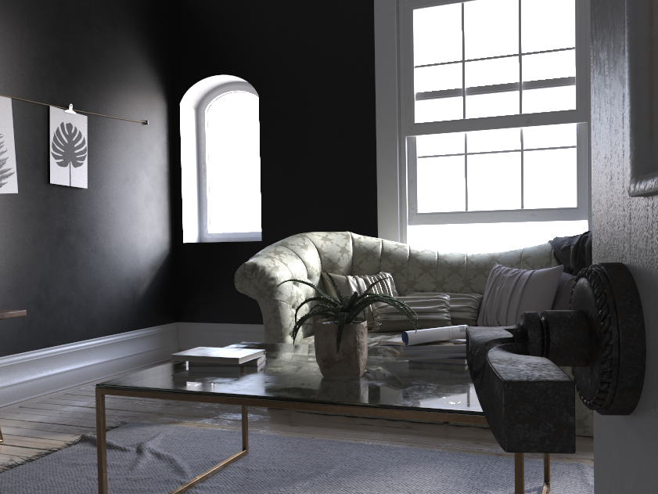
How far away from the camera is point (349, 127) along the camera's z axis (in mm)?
5934

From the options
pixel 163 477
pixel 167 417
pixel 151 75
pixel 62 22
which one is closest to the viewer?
pixel 163 477

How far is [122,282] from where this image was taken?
5822 mm

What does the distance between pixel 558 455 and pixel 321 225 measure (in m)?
3.15

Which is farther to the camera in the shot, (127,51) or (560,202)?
(127,51)

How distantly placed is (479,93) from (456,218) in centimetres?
98

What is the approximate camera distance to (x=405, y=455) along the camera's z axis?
337cm

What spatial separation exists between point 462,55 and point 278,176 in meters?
1.86

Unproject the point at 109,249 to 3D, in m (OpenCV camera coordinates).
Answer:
(-1.81, 0.02, 5.68)

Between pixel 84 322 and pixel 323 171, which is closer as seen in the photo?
pixel 84 322

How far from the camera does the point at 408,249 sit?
5165 mm

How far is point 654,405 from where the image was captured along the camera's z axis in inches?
12.4

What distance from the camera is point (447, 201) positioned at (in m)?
5.62

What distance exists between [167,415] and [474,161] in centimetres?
303

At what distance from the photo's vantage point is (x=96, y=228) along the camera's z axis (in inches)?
218

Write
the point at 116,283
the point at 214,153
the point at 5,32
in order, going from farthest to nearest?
1. the point at 214,153
2. the point at 116,283
3. the point at 5,32

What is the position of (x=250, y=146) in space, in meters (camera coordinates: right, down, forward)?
(-0.75, -0.96, 6.66)

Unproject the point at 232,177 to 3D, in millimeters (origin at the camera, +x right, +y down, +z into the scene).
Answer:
(-934, -674, 6726)

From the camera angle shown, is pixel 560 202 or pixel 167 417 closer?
pixel 167 417

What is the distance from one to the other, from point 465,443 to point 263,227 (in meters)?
3.20

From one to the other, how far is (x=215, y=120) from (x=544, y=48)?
3.12m

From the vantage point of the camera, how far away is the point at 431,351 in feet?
8.72

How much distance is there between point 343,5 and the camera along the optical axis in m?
5.94
